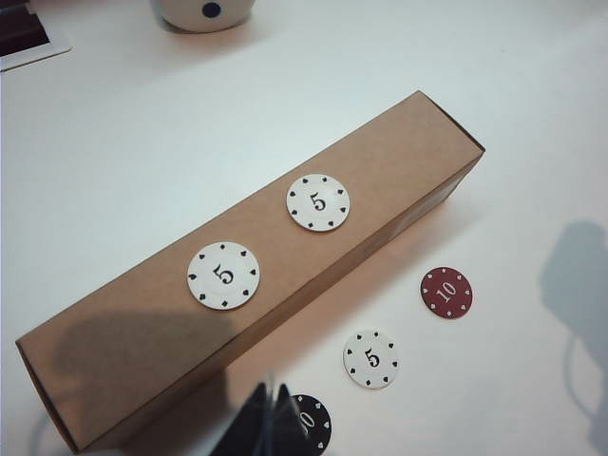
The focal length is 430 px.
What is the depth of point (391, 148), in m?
0.284
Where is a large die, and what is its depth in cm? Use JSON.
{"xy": [188, 14], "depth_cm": 36.7}
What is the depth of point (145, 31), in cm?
38.0
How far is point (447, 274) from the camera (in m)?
0.326
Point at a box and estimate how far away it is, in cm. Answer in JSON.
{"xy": [125, 351], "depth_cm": 21.7}
